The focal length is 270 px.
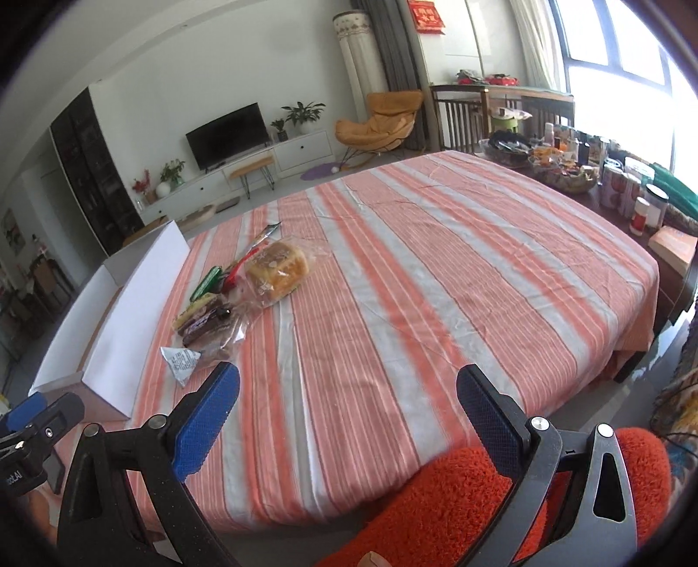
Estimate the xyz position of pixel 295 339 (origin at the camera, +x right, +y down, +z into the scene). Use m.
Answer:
(-0.059, 0.061, 0.316)

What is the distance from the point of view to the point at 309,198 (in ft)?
2.154

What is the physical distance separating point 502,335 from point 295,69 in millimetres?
3112

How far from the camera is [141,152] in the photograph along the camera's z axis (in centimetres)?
209.8

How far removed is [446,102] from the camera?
70.27 inches

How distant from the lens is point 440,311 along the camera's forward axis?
29.5 centimetres

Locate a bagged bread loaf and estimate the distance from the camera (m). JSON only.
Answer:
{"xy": [277, 266], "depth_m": 0.343}

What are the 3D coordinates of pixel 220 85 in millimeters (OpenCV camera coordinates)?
(-1312, -2141, 2007)

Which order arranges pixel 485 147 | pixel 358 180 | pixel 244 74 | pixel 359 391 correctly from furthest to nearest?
pixel 244 74, pixel 485 147, pixel 358 180, pixel 359 391

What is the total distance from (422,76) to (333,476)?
2.748 meters

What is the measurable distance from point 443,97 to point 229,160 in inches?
89.63

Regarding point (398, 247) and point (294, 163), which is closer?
point (398, 247)

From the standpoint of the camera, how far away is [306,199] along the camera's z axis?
650 mm

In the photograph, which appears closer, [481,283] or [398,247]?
[481,283]

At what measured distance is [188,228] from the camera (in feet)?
7.736

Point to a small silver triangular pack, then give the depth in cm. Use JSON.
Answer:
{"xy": [180, 362], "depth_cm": 28.0}

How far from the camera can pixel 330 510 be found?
0.562 ft

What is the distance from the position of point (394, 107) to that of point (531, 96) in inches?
49.58

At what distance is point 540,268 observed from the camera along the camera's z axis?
0.298m

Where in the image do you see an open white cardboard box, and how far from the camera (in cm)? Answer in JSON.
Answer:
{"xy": [131, 314], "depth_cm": 34.5}
